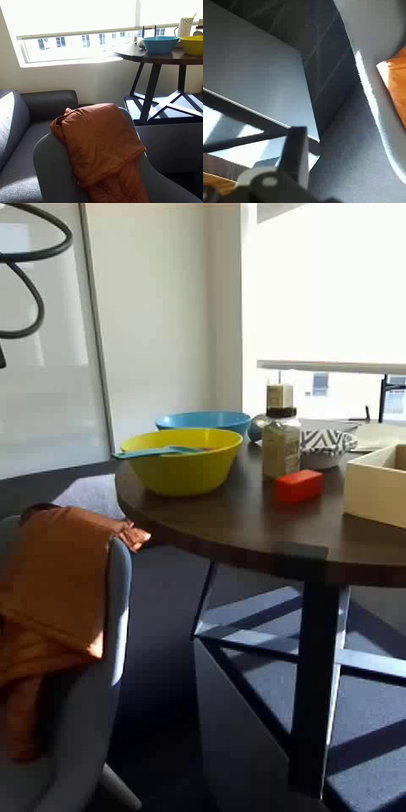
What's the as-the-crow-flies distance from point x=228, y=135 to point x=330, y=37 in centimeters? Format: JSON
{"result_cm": 68.5}
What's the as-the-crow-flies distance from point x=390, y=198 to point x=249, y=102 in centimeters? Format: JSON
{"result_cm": 69.3}
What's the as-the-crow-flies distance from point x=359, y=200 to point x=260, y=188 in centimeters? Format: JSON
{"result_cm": 130.0}
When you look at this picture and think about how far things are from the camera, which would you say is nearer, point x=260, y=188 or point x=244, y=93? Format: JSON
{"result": "point x=260, y=188"}
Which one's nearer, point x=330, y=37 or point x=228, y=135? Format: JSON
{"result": "point x=228, y=135"}
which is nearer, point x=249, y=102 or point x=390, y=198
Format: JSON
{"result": "point x=249, y=102"}
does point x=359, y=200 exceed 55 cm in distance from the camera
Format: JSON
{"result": true}
